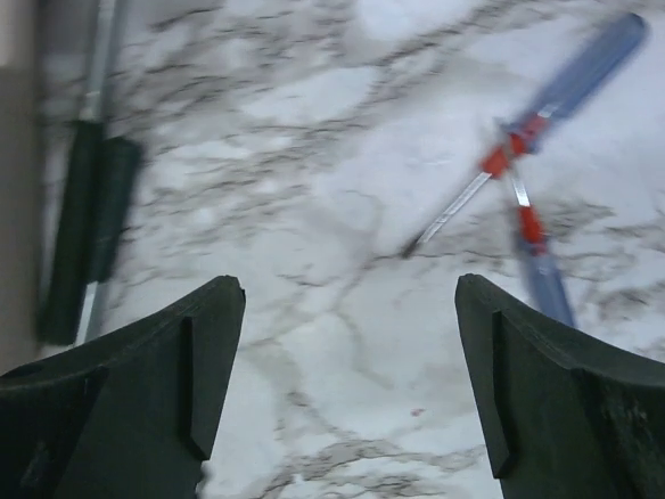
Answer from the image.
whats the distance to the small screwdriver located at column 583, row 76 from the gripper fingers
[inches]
6.4
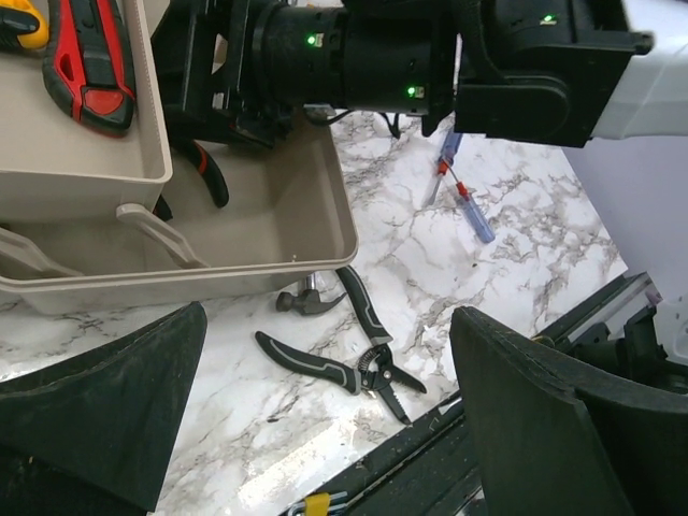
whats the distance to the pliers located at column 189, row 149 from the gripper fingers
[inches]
10.8
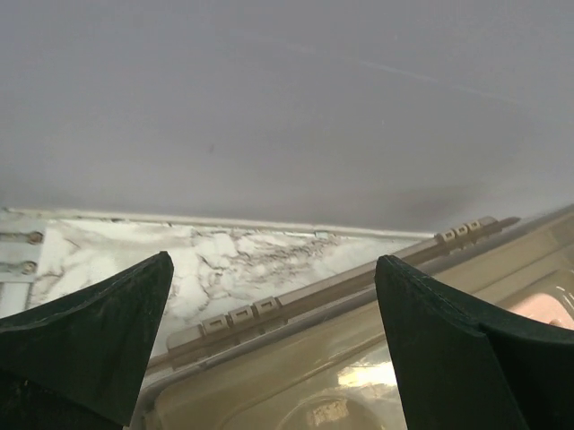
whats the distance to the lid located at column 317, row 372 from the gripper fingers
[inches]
2.2
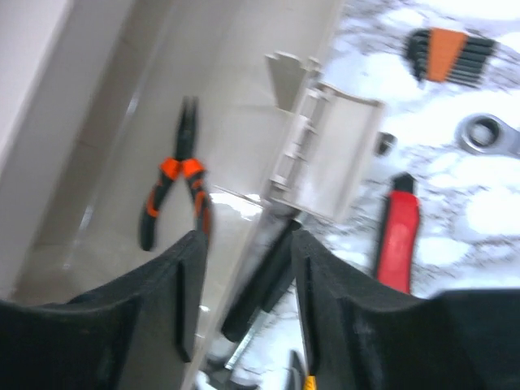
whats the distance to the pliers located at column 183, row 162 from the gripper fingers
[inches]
7.6
